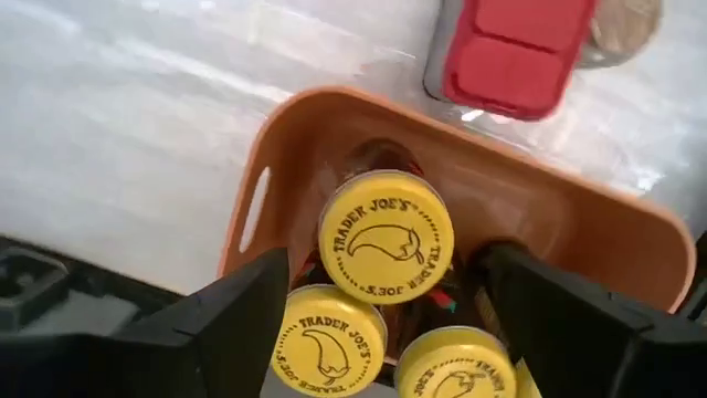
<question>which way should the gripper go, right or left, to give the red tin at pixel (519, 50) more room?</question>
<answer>left</answer>
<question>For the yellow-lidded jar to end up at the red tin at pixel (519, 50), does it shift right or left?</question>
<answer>right</answer>
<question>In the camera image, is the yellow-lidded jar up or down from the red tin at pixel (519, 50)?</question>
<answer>down</answer>
